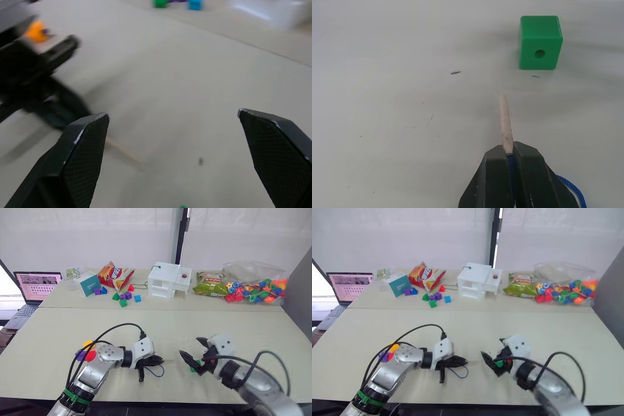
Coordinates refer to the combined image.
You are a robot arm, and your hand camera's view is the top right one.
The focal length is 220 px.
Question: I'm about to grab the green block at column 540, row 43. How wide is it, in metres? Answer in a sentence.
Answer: That'd be about 0.030 m.

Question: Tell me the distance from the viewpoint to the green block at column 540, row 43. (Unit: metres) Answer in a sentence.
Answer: That's 0.156 m.

